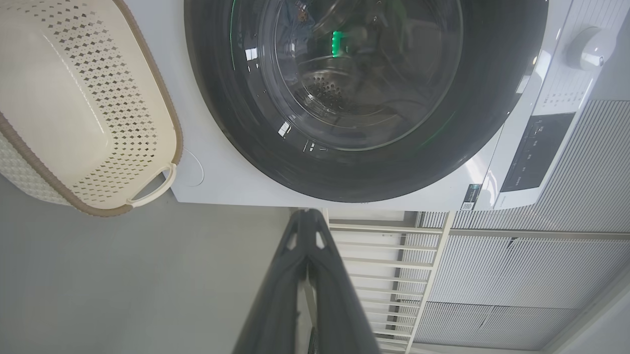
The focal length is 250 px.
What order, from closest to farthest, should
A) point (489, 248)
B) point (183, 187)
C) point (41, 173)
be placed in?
point (41, 173) → point (183, 187) → point (489, 248)

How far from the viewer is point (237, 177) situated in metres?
0.50

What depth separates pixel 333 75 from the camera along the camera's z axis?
41.1 cm

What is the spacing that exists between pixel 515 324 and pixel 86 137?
2610mm

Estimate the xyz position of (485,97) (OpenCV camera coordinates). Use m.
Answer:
(0.234, -0.109, 0.328)

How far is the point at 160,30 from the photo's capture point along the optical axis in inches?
14.05

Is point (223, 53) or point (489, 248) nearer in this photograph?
point (223, 53)

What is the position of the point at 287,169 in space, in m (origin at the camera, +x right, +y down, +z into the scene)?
(-0.048, -0.013, 0.423)

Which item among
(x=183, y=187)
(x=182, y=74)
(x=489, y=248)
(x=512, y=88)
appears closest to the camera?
(x=512, y=88)

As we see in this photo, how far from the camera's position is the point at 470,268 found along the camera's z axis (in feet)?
5.19

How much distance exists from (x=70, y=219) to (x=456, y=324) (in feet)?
7.93

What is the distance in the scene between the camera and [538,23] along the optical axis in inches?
10.30

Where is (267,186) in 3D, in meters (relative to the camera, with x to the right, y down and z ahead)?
(-0.099, 0.020, 0.507)

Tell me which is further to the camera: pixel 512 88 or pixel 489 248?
pixel 489 248

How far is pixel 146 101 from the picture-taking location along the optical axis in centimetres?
40.0

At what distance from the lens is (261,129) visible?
39.3 cm

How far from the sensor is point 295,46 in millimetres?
386

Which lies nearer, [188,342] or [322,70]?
[322,70]

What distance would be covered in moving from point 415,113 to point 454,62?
8.8 cm

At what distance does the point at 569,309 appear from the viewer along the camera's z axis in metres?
1.59

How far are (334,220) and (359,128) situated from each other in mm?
1334

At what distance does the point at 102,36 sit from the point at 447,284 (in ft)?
6.82

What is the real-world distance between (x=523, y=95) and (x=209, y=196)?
1.982 ft
